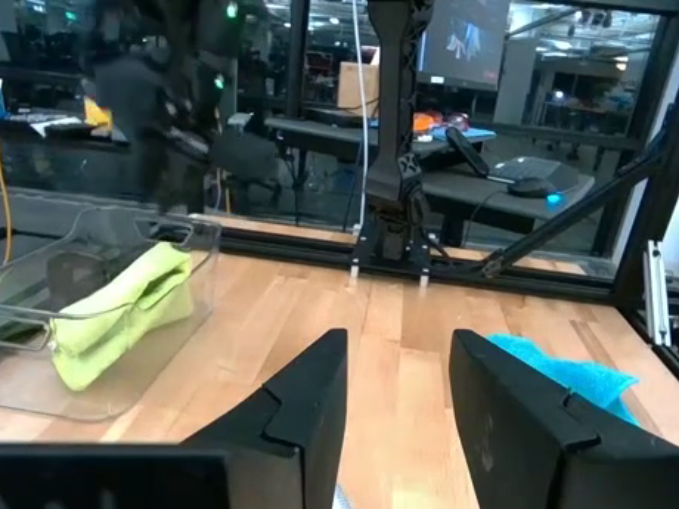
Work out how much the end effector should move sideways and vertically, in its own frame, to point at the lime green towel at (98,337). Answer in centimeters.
21.8 cm left, 12.2 cm down
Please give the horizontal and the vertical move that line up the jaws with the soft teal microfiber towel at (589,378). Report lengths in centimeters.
21.9 cm right, 20.9 cm down
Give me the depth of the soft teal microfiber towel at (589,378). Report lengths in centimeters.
around 47.7 cm
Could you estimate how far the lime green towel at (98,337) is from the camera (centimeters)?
around 37.4 cm
